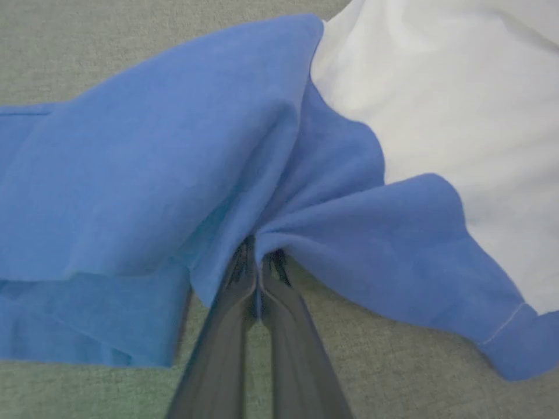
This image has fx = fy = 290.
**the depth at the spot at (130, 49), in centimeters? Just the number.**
15.3

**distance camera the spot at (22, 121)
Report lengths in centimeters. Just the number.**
12.7

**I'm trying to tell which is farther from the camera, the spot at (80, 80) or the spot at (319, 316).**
spot at (80, 80)

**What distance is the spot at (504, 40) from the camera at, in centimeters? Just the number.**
17.8

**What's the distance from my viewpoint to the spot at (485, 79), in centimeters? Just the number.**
16.6

